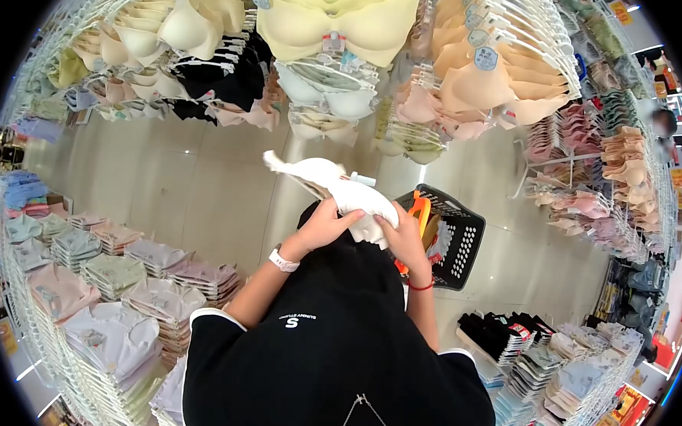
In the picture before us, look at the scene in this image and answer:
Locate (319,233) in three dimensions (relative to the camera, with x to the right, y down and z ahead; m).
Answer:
(-0.033, 0.031, 0.358)

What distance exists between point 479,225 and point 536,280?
130.5 cm

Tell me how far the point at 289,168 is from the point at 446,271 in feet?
3.462

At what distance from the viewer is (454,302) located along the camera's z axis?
1523 millimetres

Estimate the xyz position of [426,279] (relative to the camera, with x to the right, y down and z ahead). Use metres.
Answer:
(0.151, 0.116, 0.386)

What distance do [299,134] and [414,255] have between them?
2.723 ft

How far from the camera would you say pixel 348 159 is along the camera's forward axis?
1429mm

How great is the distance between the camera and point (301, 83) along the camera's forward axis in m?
0.611

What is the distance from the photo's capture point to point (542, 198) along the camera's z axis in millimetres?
1018

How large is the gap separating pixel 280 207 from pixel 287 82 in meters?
0.909

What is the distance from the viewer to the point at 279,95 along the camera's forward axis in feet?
3.190

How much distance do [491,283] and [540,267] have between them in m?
0.663

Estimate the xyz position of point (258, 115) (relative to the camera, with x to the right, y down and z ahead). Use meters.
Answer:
(-0.361, -0.428, 0.931)

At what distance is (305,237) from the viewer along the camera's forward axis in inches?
14.36

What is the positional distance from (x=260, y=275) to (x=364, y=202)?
8.28 inches

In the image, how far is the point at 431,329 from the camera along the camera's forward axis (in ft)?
1.256

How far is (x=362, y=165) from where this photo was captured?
4.953ft

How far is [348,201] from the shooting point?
1.229 feet
